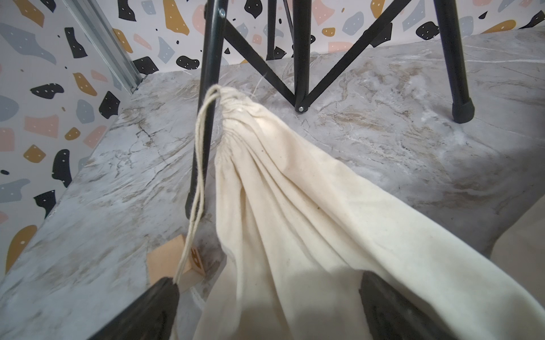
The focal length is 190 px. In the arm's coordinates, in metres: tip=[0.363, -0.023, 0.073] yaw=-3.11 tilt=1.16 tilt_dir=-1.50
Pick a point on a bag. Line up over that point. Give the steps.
Bag: at (277, 176)
Spot straight below the gripper: (278, 305)
Gap right in the image ≈ 0.007 m
Gap up in the image ≈ 0.051 m
Image right, in the arm's axes = (cos(yaw), sin(yaw)) = (cos(-3.11), sin(-3.11)) = (-1.000, -0.032)
Image up, in the arm's axes = (-sin(yaw), cos(yaw)) = (0.032, -1.000)
Move = gap right × image right + gap up × image up = 0.007 × (-1.000, -0.032) + 0.051 × (0.032, -1.000) = (-0.005, -0.051) m
Goal = tip + move = (0.363, -0.023) + (-0.005, -0.051) = (0.358, -0.074) m
Distance to move = √((-0.005)² + (-0.051)²) = 0.051 m
Lined up to begin with (within 0.02 m)? 0.051 ≥ 0.02, so no
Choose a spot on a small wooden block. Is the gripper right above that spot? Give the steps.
Small wooden block: at (163, 257)
Spot straight below the gripper: (278, 305)
Gap right in the image ≈ -0.086 m
Gap up in the image ≈ 0.028 m
Image right, in the arm's axes = (cos(yaw), sin(yaw)) = (cos(-3.11), sin(-3.11)) = (-1.000, -0.032)
Image up, in the arm's axes = (-sin(yaw), cos(yaw)) = (0.032, -1.000)
Move = gap right × image right + gap up × image up = -0.086 × (-1.000, -0.032) + 0.028 × (0.032, -1.000) = (0.087, -0.025) m
Goal = tip + move = (0.363, -0.023) + (0.087, -0.025) = (0.450, -0.048) m
Distance to move = √(0.087² + (-0.025)²) = 0.091 m
Lined up (within 0.02 m)? 0.091 ≥ 0.02, so no
